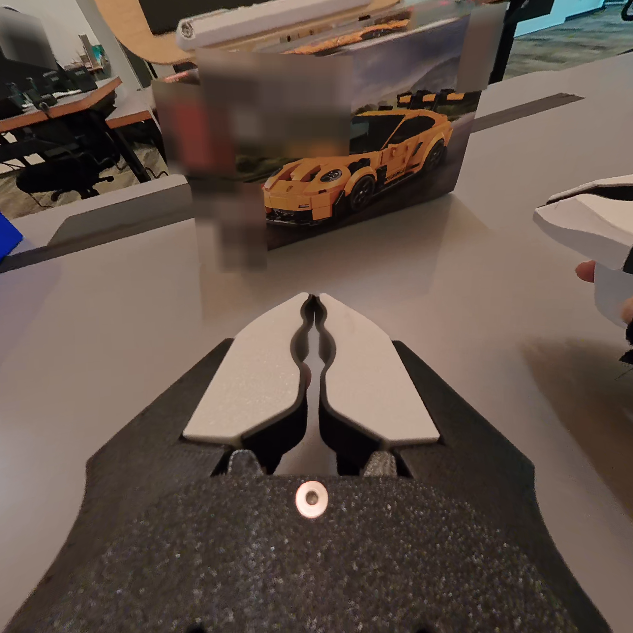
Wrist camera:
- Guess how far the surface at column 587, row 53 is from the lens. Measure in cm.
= 287.0
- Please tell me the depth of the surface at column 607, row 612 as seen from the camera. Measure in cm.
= 10.2
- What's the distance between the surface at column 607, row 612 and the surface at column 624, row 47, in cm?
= 508.1
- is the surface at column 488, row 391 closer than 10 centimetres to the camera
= no
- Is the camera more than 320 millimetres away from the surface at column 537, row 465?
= no
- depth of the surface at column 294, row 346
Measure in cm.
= 9.3
